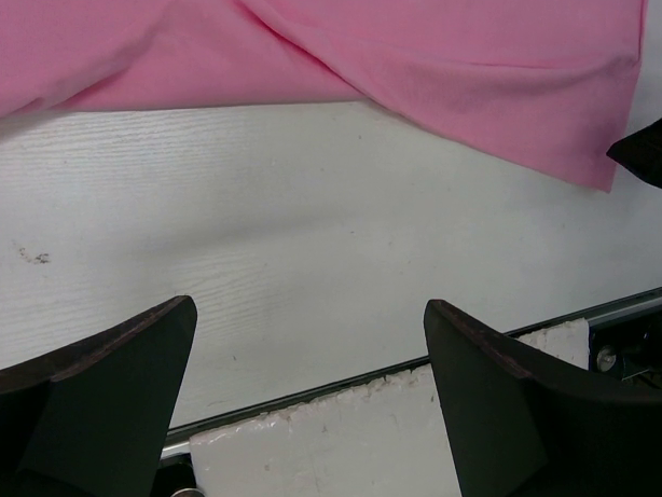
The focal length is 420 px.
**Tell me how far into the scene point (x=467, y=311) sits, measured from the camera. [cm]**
Depth: 38.5 cm.

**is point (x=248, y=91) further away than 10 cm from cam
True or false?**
true

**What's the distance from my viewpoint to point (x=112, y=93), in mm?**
Point (x=112, y=93) sits about 259 mm away.

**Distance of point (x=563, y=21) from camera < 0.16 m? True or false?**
false

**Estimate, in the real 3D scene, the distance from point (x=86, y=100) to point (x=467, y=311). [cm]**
33.7 cm or so.

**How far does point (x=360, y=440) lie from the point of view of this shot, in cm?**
It's 35.9 cm away.

